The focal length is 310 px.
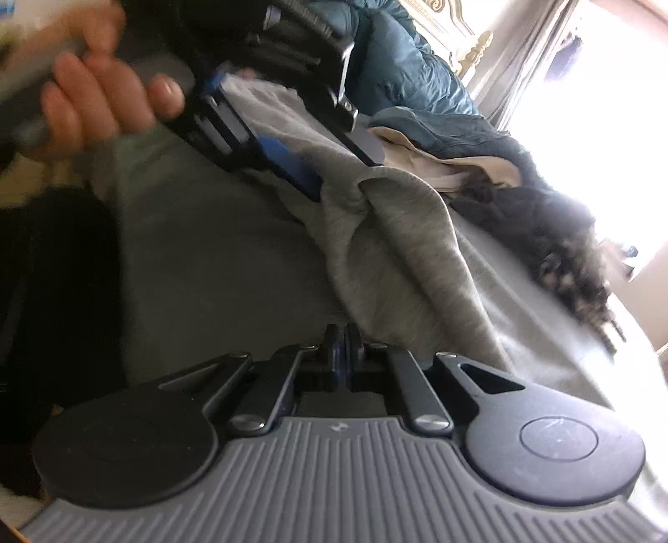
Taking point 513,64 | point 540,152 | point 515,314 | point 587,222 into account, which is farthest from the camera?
point 540,152

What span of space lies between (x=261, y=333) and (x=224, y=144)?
10.9cm

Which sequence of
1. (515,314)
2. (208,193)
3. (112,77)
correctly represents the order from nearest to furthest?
1. (112,77)
2. (208,193)
3. (515,314)

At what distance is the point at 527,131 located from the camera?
2.159 meters

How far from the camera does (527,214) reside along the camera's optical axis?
493 millimetres

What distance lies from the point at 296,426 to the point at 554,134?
298.7 cm

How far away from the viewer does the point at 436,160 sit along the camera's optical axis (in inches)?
21.79

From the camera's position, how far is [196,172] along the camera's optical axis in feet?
0.733

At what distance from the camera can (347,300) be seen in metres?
0.176

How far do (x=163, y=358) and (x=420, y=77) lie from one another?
91.3 centimetres

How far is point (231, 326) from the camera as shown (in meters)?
0.156

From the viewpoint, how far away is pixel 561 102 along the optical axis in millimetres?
1805

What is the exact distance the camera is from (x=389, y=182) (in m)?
0.165

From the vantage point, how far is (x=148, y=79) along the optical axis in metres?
0.096

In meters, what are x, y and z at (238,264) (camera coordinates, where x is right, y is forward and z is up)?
(-0.061, 0.185, -0.002)

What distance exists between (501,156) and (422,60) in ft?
1.458

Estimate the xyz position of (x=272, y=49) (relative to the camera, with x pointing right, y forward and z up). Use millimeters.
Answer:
(-29, 113, 94)

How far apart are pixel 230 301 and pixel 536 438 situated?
0.158m

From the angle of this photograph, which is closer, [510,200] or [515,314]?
[515,314]

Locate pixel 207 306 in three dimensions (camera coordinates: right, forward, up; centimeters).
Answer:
(-7.2, 16.0, -2.5)

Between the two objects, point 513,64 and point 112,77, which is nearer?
point 112,77

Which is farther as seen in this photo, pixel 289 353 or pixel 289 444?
pixel 289 353

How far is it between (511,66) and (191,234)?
2514mm
